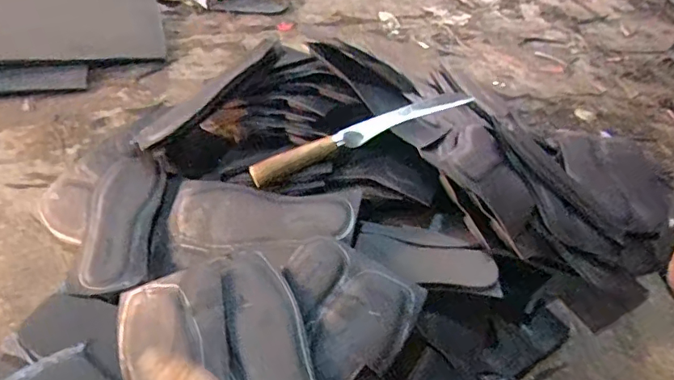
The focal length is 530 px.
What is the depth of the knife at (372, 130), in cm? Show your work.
Edges: (250, 177), (459, 94)
Actual span across the view ≈ 33.9 cm
Span in the image = √((459 - 250)² + (177 - 94)²) = 225 px
Depth = focal length · actual span / span in the image = 530 · 33.9 / 225 = 79.9 cm
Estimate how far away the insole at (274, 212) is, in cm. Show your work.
Edges: (170, 212), (355, 223)
Actual span across the view ≈ 26.3 cm
Span in the image = √((355 - 170)² + (223 - 212)²) = 185 px
Depth = focal length · actual span / span in the image = 530 · 26.3 / 185 = 75.3 cm
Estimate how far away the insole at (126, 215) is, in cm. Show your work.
Edges: (134, 156), (106, 293)
Actual span across the view ≈ 20.3 cm
Span in the image = √((134 - 106)² + (293 - 156)²) = 140 px
Depth = focal length · actual span / span in the image = 530 · 20.3 / 140 = 76.8 cm
